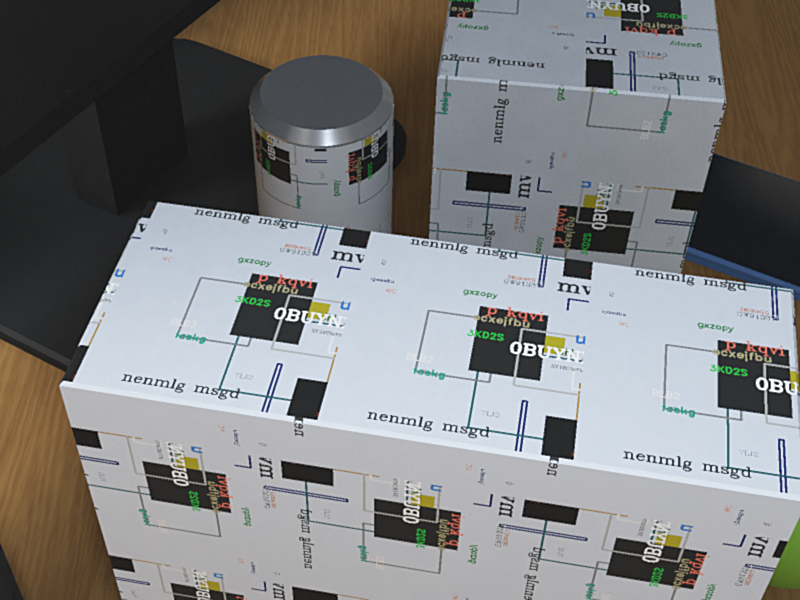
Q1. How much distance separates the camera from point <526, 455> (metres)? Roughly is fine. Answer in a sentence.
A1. That's 0.24m.

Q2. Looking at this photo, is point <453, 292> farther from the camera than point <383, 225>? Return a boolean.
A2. false

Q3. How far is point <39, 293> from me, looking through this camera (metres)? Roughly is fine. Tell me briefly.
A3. Approximately 0.54m.

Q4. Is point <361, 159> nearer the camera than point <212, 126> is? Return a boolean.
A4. true

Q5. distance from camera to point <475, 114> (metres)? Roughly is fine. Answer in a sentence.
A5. That's 0.39m.

